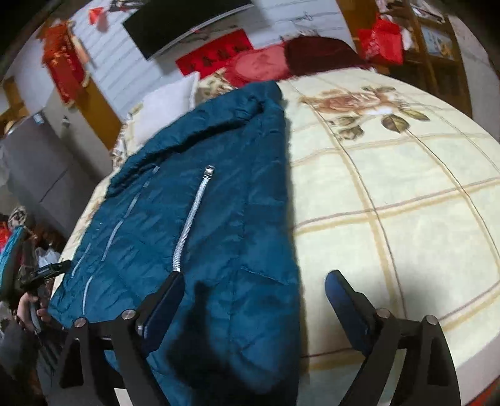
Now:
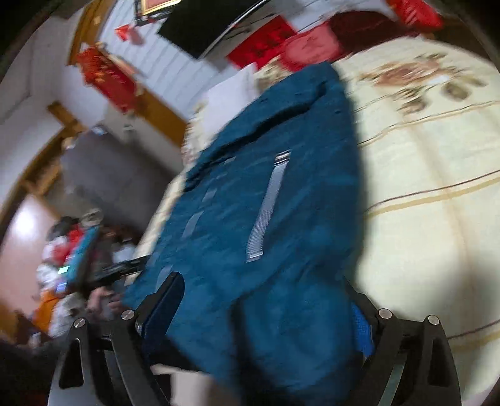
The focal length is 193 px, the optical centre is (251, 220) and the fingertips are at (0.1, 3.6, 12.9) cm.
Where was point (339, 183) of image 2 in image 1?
[267, 201]
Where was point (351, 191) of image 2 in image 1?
[279, 210]
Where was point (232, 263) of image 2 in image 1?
[152, 278]
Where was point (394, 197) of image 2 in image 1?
[319, 217]
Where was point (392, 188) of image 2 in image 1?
[318, 209]
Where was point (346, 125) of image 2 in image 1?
[279, 145]
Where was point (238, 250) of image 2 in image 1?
[159, 265]
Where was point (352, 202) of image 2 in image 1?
[280, 221]
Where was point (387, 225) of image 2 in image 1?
[310, 243]
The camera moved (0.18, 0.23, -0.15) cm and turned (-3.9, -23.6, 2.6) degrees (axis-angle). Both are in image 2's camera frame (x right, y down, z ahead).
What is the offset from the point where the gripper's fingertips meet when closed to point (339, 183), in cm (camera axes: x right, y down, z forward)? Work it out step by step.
Same point in image 1: (267, 201)
Lens distortion: too large to triangulate
Depth by eye ≈ 14.6 cm
Right of the camera ≈ 7.3 cm
Down from the camera ≈ -3.1 cm
Offset = (right, down, depth) - fingertips = (7.3, -3.1, 14.6) - (0.1, 3.6, 12.9) = (7.2, -6.7, 1.7) cm
Would the fingertips close on that exact spot? no
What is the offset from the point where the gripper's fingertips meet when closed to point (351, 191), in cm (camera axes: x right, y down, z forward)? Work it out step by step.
Same point in image 1: (279, 210)
Lens distortion: too large to triangulate
Depth by eye ≈ 13.6 cm
Right of the camera ≈ 7.9 cm
Down from the camera ≈ -2.3 cm
Offset = (right, down, depth) - fingertips = (7.9, -2.3, 13.6) - (0.1, 3.6, 12.9) = (7.8, -5.9, 0.7) cm
Would the fingertips close on that exact spot? no
